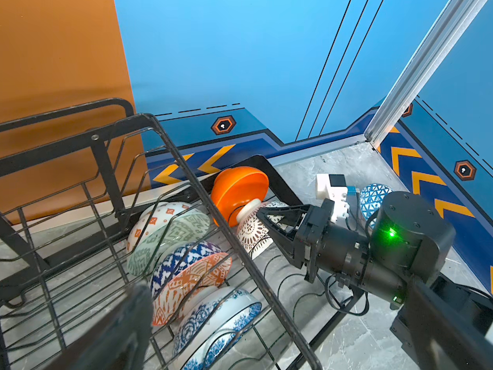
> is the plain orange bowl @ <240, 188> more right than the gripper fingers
No
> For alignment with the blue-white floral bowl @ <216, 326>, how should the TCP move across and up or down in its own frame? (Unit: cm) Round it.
Aligning the claw with the blue-white floral bowl @ <216, 326> in the gripper's own frame takes 7 cm left and 20 cm down.
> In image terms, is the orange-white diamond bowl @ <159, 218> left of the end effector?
Yes
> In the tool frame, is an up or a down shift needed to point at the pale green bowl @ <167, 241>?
In the tool frame, pointing straight at the pale green bowl @ <167, 241> requires the gripper to move down.
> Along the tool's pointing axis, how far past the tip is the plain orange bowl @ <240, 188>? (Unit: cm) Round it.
Estimated 30 cm.
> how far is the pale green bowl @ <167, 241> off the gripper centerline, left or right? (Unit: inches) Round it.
That's 6 in left.
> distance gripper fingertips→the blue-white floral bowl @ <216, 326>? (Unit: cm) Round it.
24 cm from the fingertips.
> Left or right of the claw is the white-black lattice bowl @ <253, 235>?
I'm going with left.
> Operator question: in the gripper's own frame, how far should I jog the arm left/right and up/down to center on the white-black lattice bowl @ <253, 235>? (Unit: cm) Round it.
Move the gripper 4 cm left and 19 cm down.
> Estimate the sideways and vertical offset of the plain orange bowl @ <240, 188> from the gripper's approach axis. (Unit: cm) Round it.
Aligning the claw with the plain orange bowl @ <240, 188> in the end effector's frame takes 6 cm left and 16 cm down.
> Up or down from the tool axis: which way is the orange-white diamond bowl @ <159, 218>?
Shift down.
